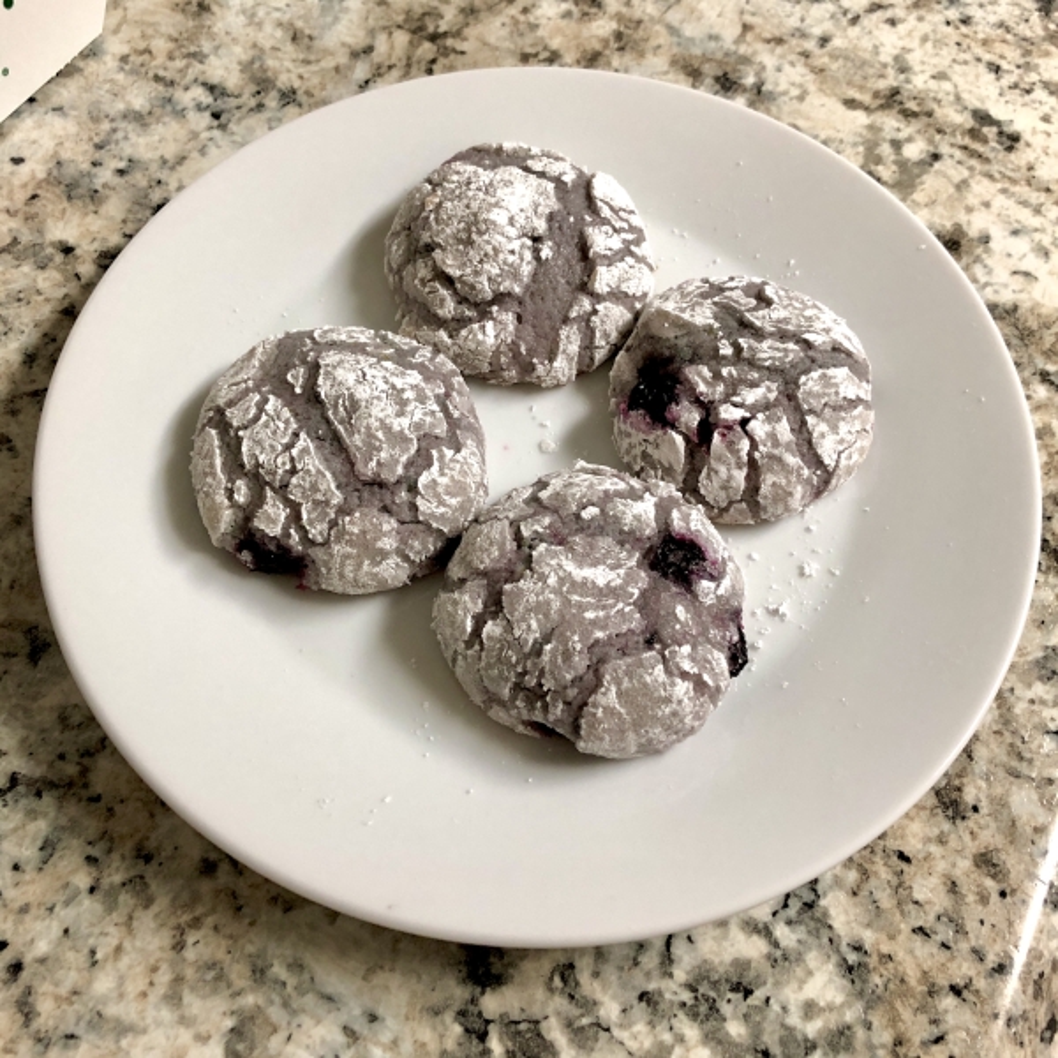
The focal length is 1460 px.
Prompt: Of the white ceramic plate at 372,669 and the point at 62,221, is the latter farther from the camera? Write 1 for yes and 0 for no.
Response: 1

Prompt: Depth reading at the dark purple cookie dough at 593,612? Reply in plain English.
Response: The distance from the camera to the dark purple cookie dough at 593,612 is 280 mm.

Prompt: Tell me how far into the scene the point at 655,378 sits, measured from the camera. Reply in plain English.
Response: From the lens, the point at 655,378 is about 306 mm away.

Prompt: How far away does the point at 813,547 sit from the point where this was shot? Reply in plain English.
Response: The estimated depth of the point at 813,547 from the camera is 306 mm.

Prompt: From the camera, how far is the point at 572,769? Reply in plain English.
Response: The point at 572,769 has a depth from the camera of 286 mm.

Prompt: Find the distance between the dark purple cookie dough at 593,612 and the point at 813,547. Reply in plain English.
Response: Straight-line distance, the dark purple cookie dough at 593,612 to the point at 813,547: 56 mm.

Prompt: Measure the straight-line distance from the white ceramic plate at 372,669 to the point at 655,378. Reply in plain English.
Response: The actual distance between the white ceramic plate at 372,669 and the point at 655,378 is close to 84 mm.

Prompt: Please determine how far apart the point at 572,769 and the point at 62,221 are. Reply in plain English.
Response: The Euclidean distance from the point at 572,769 to the point at 62,221 measures 184 mm.

